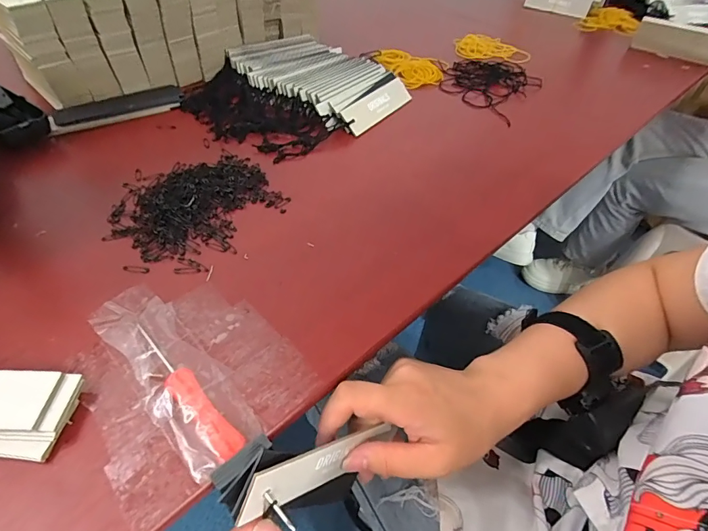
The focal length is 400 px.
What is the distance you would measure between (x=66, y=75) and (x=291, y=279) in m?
0.357

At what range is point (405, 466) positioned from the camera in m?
0.240

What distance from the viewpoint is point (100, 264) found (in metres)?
0.296

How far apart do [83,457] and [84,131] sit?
0.363 meters

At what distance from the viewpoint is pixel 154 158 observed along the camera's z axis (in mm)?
394

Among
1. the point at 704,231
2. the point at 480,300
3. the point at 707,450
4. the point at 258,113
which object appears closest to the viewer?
the point at 707,450

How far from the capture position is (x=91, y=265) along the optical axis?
11.60 inches

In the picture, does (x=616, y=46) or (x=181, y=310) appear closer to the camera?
(x=181, y=310)

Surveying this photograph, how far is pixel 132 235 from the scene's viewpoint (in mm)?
319

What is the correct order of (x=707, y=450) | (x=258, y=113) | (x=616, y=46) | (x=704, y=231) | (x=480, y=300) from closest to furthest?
(x=707, y=450) < (x=258, y=113) < (x=480, y=300) < (x=616, y=46) < (x=704, y=231)

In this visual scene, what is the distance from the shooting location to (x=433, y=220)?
363mm

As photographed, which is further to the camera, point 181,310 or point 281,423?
point 181,310

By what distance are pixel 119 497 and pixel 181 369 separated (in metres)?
0.069

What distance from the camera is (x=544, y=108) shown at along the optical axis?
0.548m

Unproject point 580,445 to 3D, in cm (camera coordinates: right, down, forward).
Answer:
(17.7, 14.0, 30.9)

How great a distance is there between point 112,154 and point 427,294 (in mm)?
345

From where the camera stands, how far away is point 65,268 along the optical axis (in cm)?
29.3

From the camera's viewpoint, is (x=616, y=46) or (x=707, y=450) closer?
(x=707, y=450)

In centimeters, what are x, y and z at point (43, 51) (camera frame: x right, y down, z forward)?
(-31.3, -21.6, 40.0)

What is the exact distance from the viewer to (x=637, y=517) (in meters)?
0.211

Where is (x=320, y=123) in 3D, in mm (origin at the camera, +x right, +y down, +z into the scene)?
(-38, -159, 445)

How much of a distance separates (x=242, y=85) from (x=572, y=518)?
0.557 metres

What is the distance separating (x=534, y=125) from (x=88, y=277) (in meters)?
0.519
